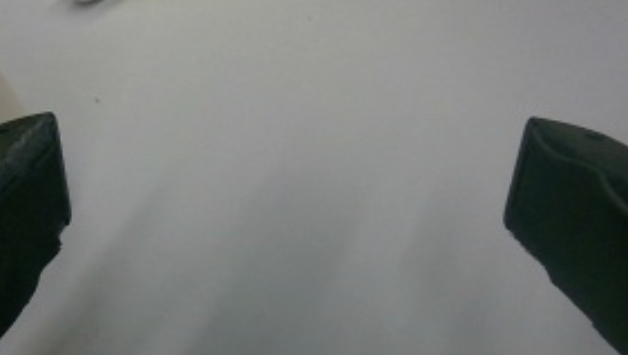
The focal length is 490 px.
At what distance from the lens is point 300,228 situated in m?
0.148

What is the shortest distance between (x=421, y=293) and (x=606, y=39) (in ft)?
0.421

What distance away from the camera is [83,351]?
0.127 meters

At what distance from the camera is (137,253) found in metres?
0.145

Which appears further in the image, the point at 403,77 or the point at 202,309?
the point at 403,77

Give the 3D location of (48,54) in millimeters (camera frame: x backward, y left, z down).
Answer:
(-212, 125, -58)

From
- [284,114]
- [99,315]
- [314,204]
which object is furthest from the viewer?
[284,114]

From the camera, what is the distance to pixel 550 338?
12.6 cm

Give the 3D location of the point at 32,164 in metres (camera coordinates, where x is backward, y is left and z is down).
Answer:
(-0.079, 0.049, -0.002)

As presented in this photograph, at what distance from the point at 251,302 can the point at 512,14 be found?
15.7cm

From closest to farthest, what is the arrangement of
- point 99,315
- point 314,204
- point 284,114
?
point 99,315 → point 314,204 → point 284,114

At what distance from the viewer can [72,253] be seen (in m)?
0.146

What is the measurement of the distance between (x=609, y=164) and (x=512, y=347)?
0.065m

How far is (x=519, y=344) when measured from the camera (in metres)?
0.125

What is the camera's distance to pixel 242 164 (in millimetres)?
165

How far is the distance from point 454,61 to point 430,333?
0.107 meters

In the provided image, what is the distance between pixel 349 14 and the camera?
0.699 ft

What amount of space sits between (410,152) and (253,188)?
0.172ft

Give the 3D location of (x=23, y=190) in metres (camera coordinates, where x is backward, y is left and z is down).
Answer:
(-0.076, 0.048, 0.002)

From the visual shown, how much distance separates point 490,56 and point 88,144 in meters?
0.156

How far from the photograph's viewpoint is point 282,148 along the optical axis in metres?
0.168

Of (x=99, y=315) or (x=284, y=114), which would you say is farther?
(x=284, y=114)

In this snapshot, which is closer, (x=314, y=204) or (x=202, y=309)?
(x=202, y=309)
